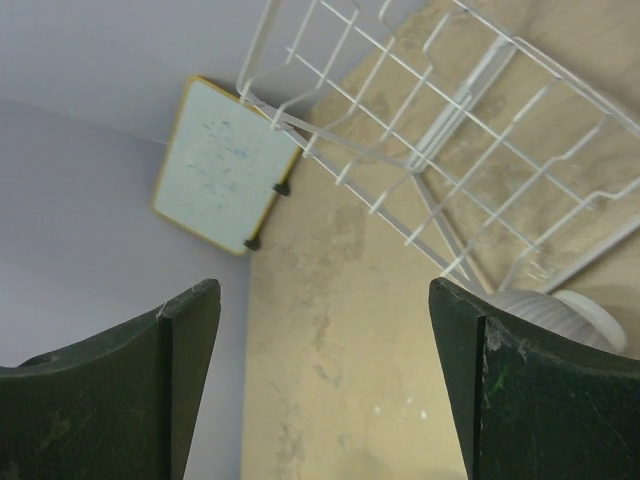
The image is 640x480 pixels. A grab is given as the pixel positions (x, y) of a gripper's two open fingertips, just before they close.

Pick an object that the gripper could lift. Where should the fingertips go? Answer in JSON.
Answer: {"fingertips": [[499, 204], [533, 209]]}

